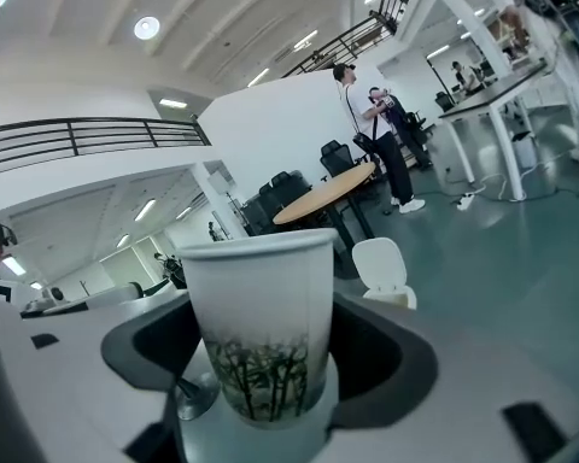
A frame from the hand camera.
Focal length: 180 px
Could you estimate how far point (110, 177) is from the camera (cm)? Tell me briefly. -> The scene depth at point (110, 177) is 169 centimetres.
Work out how far point (345, 222) is from the camera's viewpoint. (in cm) Tell me briefly. -> By my estimate, point (345, 222) is 268 centimetres from the camera.
In this picture, how far from the camera is point (187, 229) (cm)? Tell me briefly. -> From the lens, point (187, 229) is about 758 centimetres away.
Point (199, 138) or point (105, 148): which one is farther away from the camera? Use a full sentence. -> Looking at point (199, 138) and point (105, 148), the one further back is point (199, 138).
